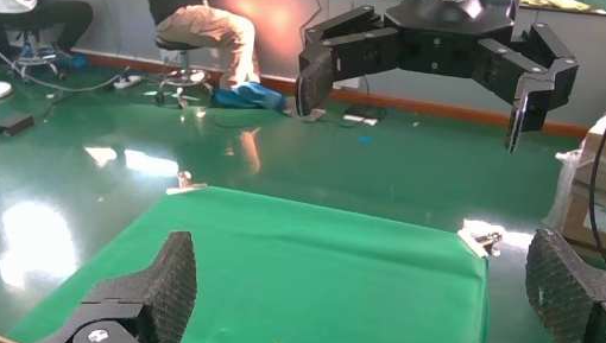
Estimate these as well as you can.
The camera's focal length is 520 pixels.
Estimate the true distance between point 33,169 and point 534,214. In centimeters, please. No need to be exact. About 250cm, straight-line.
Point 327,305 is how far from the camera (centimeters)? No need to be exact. About 71cm.
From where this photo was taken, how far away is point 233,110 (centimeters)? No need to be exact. I'd estimate 342cm.
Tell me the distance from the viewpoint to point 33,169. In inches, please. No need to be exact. Point 33,169 sits about 109in away.
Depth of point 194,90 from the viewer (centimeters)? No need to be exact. Approximately 368cm.
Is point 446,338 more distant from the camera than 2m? No
